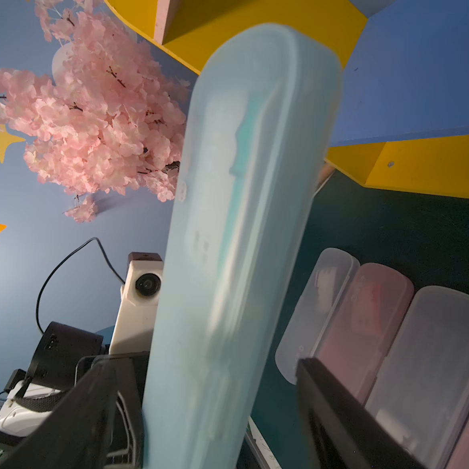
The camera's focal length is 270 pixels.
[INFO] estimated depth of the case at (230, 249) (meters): 0.084
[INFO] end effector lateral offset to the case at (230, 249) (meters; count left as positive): -0.005
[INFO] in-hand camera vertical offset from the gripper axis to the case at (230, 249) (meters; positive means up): 0.044
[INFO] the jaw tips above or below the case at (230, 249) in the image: below
